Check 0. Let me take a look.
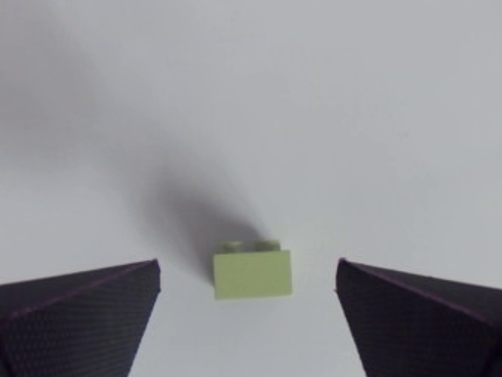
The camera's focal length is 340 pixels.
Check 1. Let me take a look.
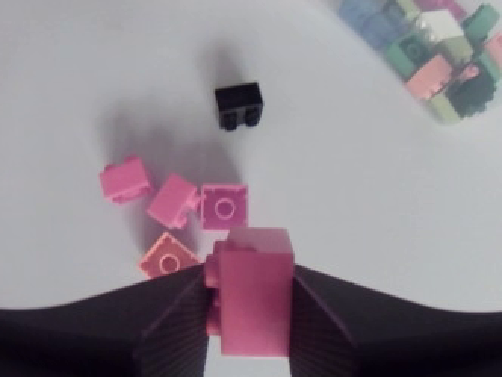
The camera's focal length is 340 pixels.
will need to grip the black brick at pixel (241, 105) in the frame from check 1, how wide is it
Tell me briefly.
The black brick at pixel (241, 105) in the frame from check 1: about 3.1 centimeters.
